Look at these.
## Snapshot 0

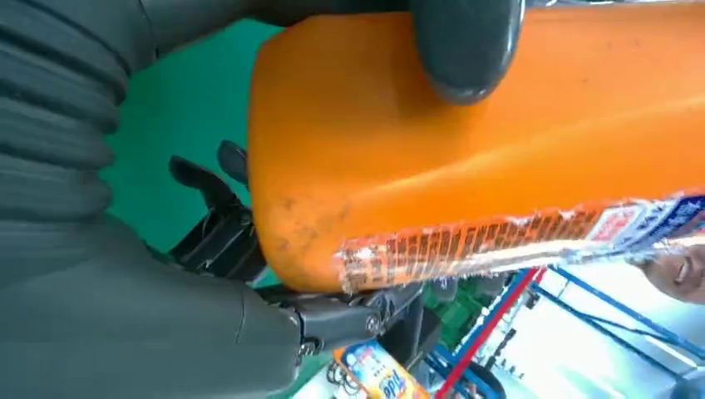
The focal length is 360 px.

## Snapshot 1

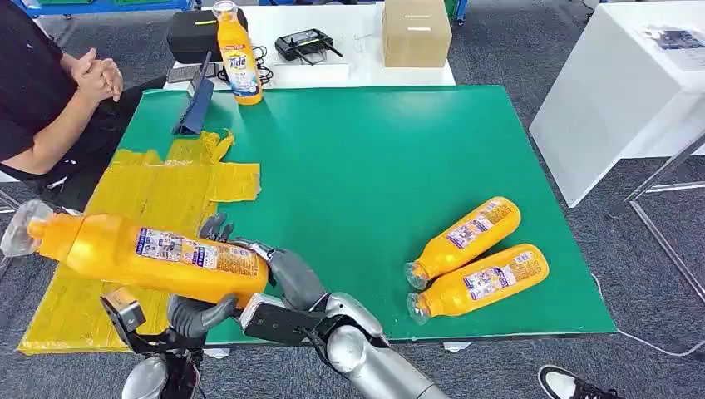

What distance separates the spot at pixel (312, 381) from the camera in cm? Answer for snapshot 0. 83.7 centimeters.
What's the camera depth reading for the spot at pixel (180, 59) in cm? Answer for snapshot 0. 29.5 centimeters.
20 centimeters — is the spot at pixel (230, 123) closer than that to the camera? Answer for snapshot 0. Nope.
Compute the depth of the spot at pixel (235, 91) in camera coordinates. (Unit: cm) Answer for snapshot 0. 34.6 centimeters.
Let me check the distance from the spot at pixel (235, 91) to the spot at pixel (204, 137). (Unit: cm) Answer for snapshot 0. 5.4 centimeters.
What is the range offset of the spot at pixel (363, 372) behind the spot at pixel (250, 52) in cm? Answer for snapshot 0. 39.1 centimeters.
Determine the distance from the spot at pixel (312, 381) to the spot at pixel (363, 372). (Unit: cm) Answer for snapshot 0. 17.5 centimeters.
